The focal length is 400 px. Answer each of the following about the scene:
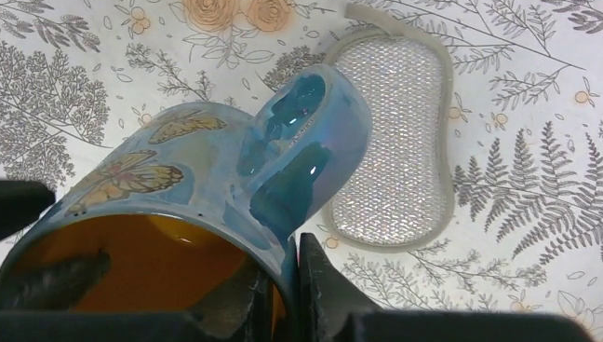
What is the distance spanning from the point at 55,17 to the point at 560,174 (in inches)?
14.89

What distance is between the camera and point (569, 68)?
0.286m

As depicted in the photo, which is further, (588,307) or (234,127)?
(588,307)

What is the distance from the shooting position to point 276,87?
0.943ft

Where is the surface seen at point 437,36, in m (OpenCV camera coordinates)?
(0.093, -0.092, 0.283)

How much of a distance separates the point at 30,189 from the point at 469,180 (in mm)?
272

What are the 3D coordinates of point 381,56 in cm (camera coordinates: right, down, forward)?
(5.2, -7.4, 26.6)

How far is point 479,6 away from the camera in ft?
0.921

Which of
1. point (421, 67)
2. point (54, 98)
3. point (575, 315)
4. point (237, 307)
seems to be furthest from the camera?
point (575, 315)

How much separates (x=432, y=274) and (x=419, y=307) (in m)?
0.029

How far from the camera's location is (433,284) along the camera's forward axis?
0.306 m

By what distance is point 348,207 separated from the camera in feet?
0.926

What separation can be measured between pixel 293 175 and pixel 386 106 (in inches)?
7.02

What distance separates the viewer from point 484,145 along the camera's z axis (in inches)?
11.53

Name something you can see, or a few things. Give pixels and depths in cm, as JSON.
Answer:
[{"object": "tilted blue butterfly-printed ceramic mug", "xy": [169, 173], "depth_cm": 11.0}, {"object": "floral desk", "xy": [542, 103], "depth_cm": 28.9}]

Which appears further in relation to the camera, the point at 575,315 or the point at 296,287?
the point at 575,315

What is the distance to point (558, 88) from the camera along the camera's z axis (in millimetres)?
288

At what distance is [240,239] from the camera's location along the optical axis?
3.78 inches
